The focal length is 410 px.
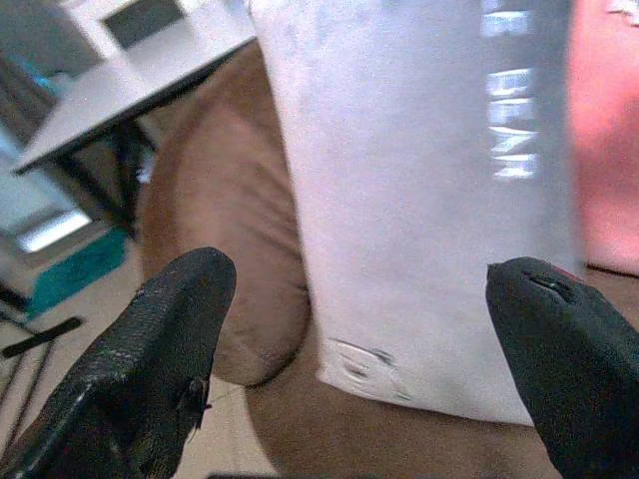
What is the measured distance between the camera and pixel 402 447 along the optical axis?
0.485 m

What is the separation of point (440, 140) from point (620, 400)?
0.682 ft

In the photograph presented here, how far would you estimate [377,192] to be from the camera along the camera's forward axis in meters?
0.284

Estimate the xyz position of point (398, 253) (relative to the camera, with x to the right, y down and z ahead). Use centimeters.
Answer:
(5.4, 1.2, 29.9)

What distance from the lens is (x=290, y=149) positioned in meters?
0.331

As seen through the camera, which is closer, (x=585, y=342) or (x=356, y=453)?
(x=585, y=342)

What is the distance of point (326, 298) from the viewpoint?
36.6cm

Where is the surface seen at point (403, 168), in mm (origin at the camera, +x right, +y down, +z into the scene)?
(52, -46, 268)

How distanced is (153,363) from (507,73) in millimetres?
242

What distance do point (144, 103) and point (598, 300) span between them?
2.781 feet

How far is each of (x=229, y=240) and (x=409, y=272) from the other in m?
0.352

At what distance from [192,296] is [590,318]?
70mm

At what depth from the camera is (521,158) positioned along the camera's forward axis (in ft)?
0.813

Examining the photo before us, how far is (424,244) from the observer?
286 millimetres

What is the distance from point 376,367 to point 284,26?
0.948 ft

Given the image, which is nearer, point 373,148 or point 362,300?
point 373,148

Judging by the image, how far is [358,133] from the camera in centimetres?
27.3

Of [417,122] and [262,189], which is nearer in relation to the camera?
[417,122]

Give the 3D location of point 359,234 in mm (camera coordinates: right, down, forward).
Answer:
(26, -3, 307)

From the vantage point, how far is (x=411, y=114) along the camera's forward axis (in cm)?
25.2

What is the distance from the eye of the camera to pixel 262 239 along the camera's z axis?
0.631m

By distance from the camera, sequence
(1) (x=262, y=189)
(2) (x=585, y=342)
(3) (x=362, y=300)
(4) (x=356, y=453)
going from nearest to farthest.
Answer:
1. (2) (x=585, y=342)
2. (3) (x=362, y=300)
3. (4) (x=356, y=453)
4. (1) (x=262, y=189)

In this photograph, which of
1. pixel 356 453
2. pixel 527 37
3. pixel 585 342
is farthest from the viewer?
pixel 356 453
